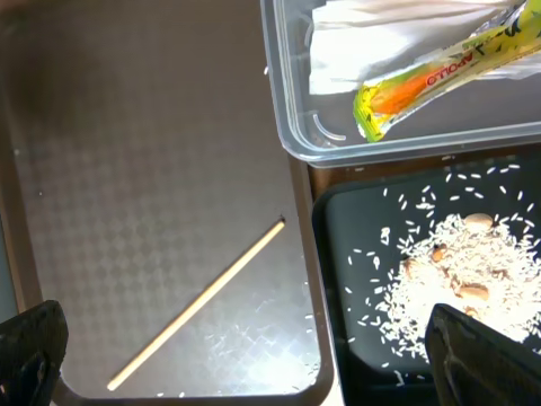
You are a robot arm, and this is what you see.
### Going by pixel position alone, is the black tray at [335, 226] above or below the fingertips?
above

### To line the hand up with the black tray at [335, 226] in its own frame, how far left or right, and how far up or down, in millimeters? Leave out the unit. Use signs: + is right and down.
[74, 69]

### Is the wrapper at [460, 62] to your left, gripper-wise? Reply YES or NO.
NO

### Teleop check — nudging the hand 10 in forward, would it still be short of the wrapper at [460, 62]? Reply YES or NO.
NO

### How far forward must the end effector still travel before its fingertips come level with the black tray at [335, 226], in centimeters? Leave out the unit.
18.9

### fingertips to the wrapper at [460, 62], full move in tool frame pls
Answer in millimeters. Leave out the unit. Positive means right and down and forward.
[145, -55, 188]

